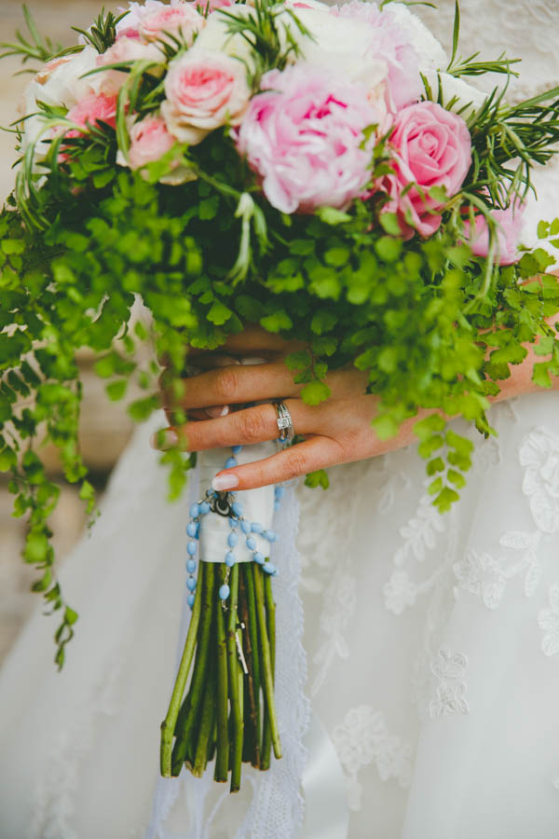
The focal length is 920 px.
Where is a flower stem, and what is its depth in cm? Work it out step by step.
Location: (235, 684)
Opposite edges: (233, 567), (237, 790)
Apparent span = √((237 - 233)² + (790 - 567)²) = 223 px
Actual span ≈ 11.4 cm
Depth = focal length · actual span / apparent span = 920 · 11.4 / 223 = 47.0 cm
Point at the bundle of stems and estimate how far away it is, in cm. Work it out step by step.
Location: (225, 678)
Opposite edges: (214, 778), (242, 562)
Apparent span = √((242 - 214)² + (778 - 562)²) = 218 px
Actual span ≈ 11.4 cm
Depth = focal length · actual span / apparent span = 920 · 11.4 / 218 = 48.1 cm
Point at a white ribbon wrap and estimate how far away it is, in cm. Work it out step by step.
Location: (246, 498)
Opposite edges: (224, 561), (244, 446)
Apparent span = √((244 - 224)² + (561 - 446)²) = 117 px
Actual span ≈ 6.4 cm
Depth = focal length · actual span / apparent span = 920 · 6.4 / 117 = 50.3 cm
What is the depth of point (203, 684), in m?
0.480
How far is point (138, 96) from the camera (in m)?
0.403
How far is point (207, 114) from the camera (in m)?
0.383
